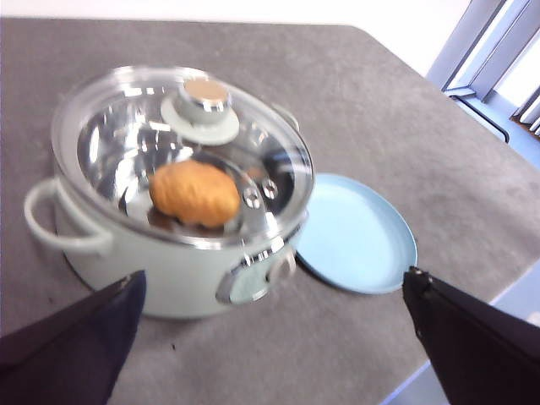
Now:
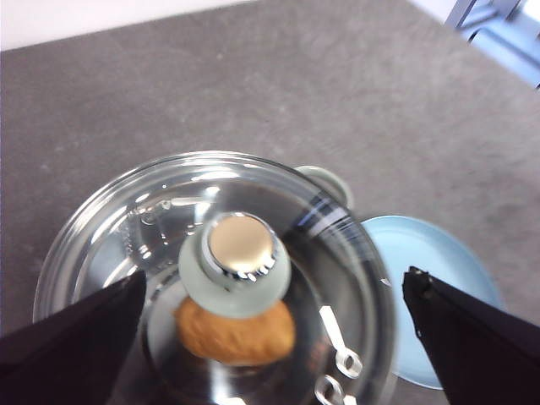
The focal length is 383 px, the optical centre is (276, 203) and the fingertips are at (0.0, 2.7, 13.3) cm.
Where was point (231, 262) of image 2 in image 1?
[199, 97]
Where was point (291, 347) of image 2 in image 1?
[235, 209]
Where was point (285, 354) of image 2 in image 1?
[230, 215]
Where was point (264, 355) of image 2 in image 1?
[213, 208]
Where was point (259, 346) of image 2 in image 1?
[210, 198]
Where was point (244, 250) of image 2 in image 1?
[208, 95]
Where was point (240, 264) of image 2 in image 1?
[204, 100]
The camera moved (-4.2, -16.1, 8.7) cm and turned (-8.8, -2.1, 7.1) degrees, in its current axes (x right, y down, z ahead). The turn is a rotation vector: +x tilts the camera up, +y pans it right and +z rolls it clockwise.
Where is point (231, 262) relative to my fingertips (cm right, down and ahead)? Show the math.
In image 1: (199, 97)
Lens distortion: small
Corrected for the turn = (199, 97) rotated by (8.8, 2.1, -7.1) degrees = (193, 42)
Shift in y = 42 - 262 = -220 px
Pixels from centre = 42 - 203 = -161 px
Depth = (focal length * move down - pixels from centre * move ahead) / shift = (383 * (-16.1) - (-161) * 8.7) / (-220) = (-6166.3 - (-1400.7)) / (-220) = -4765.6 / (-220) = 21.7 cm
Right of the camera = (x - centre x) * depth / focal length = (231 - 276) * 21.7 / 383 = -2.5 cm
Down from the camera = (y - centre y) * depth / focal length = (262 - 203) * 21.7 / 383 = 3.3 cm
From the fingertips = (right, down, depth) - fingertips = (-2.5, 3.3, 21.7) - (0.0, 2.7, 13.3) = (-2.5, 0.6, 8.4) cm
Between the fingers? no
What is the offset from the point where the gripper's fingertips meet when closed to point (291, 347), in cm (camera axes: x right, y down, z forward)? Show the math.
In image 1: (235, 209)
Lens distortion: small
Corrected for the turn = (235, 209) rotated by (8.8, 2.1, -7.1) degrees = (246, 154)
Shift in y = 154 - 347 = -193 px
Pixels from centre = 154 - 203 = -49 px
Depth = (focal length * move down - pixels from centre * move ahead) / shift = (383 * (-16.1) - (-49) * 8.7) / (-193) = (-6166.3 - (-426.3)) / (-193) = -5740 / (-193) = 29.7 cm
Right of the camera = (x - centre x) * depth / focal length = (291 - 276) * 29.7 / 383 = 1.2 cm
Down from the camera = (y - centre y) * depth / focal length = (347 - 203) * 29.7 / 383 = 11.2 cm
From the fingertips = (right, down, depth) - fingertips = (1.2, 11.2, 29.7) - (0.0, 2.7, 13.3) = (1.2, 8.5, 16.4) cm
Between the fingers? no
